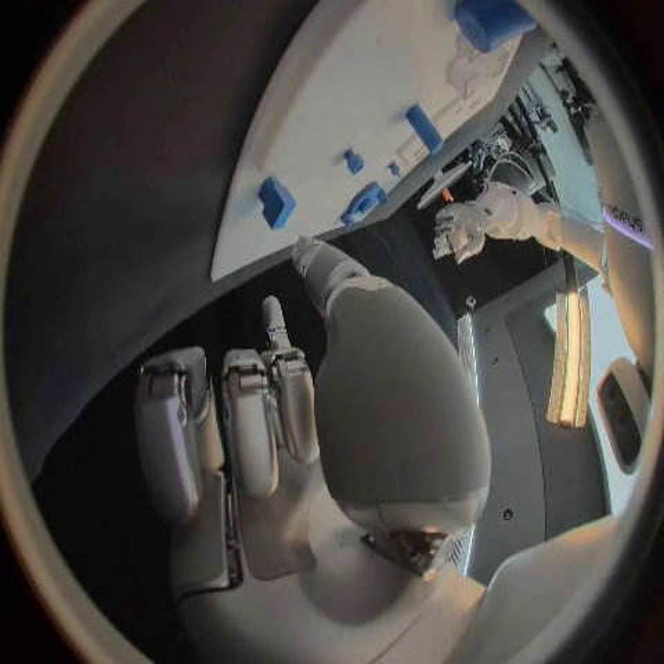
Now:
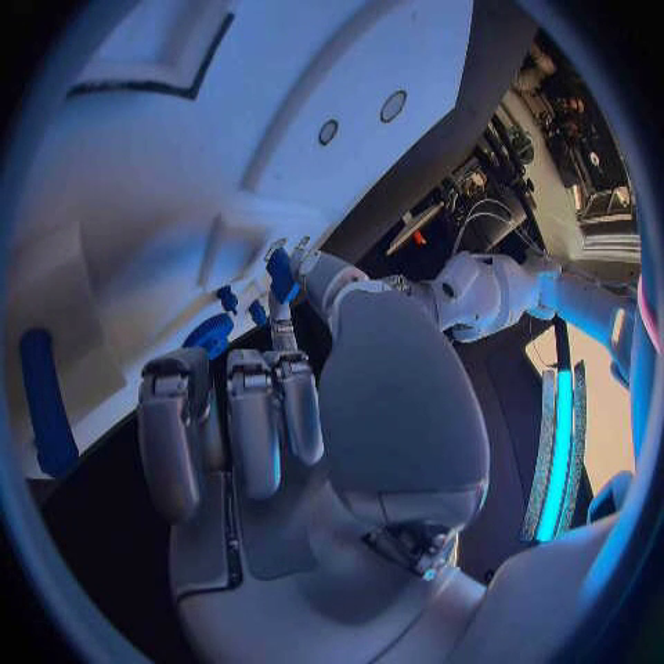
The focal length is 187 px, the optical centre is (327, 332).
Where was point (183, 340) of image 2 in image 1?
[357, 193]
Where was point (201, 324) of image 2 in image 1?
[368, 186]
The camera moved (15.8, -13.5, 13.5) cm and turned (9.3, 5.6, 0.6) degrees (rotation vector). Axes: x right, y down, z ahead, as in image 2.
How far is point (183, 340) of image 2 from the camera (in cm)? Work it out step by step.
Match in image 1: (357, 193)
Lens distortion: too large to triangulate
Estimated depth ~ 15.0 cm
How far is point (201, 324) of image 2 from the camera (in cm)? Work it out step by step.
Match in image 1: (368, 186)
Lens distortion: too large to triangulate
Estimated depth ~ 15.5 cm
